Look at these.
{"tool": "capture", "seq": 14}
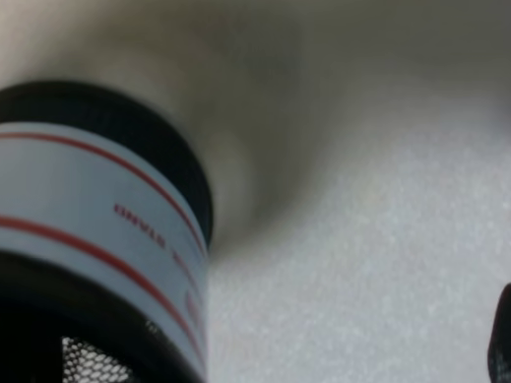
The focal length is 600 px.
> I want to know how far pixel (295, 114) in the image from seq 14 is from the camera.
7 in.
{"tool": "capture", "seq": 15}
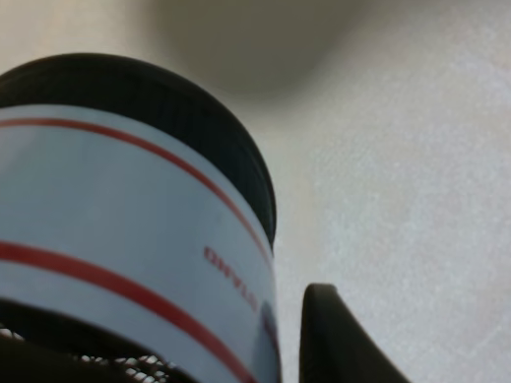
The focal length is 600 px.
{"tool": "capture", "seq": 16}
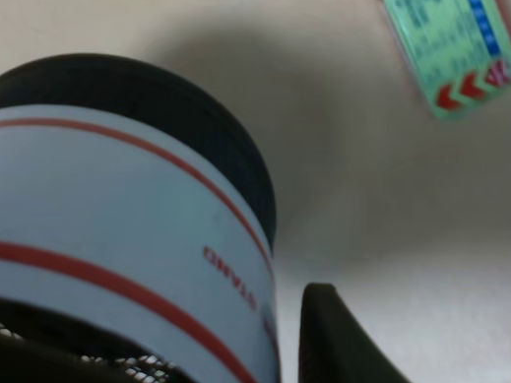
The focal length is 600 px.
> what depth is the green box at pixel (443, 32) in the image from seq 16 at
7 in.
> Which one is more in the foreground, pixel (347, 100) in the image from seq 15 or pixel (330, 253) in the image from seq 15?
Pixel (347, 100) in the image from seq 15.
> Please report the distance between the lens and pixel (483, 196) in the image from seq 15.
10 in.
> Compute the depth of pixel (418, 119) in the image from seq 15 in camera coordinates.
9 in.
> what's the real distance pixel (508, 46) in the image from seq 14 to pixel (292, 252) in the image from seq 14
3 in.
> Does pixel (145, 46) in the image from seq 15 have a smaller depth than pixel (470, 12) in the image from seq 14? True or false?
False.
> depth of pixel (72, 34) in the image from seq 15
9 in.
